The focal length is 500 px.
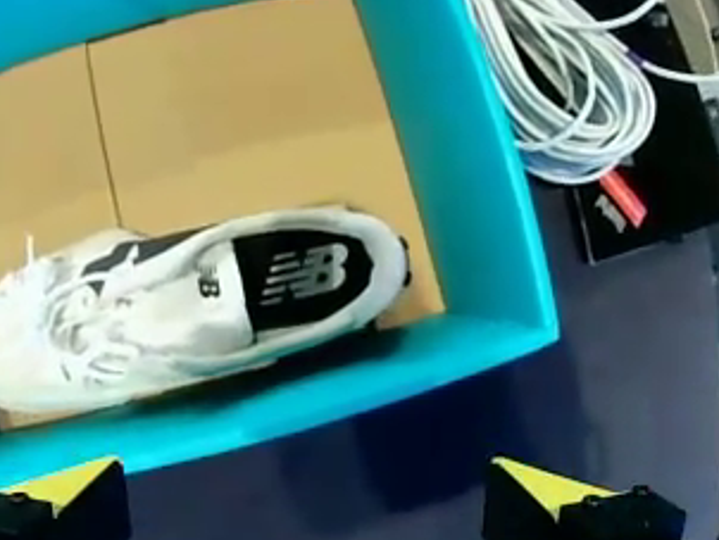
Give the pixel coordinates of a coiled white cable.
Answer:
(529, 10)

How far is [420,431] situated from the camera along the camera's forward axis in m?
0.36

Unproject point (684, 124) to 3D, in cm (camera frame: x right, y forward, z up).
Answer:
(33.4, 41.8, 14.8)

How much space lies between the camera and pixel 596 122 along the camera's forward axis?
33.3cm

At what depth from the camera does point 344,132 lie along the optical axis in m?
0.36

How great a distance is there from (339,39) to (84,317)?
27.1 centimetres

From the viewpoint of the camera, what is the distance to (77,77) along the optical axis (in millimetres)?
313

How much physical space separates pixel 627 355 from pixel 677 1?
5.709 ft

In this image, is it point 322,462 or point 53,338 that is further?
point 322,462

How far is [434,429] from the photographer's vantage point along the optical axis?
0.37m

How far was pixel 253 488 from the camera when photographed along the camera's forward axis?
0.34 metres

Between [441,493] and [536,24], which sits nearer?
[536,24]

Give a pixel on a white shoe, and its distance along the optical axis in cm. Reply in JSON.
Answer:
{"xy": [194, 308], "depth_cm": 24.0}

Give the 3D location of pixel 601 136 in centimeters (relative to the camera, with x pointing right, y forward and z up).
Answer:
(16.4, 30.2, 9.0)

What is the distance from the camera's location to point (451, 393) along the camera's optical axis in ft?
1.22

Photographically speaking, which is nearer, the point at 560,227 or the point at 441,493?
the point at 441,493

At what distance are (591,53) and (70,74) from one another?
391mm

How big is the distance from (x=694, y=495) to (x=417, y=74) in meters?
0.53

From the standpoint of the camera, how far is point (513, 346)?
233 millimetres
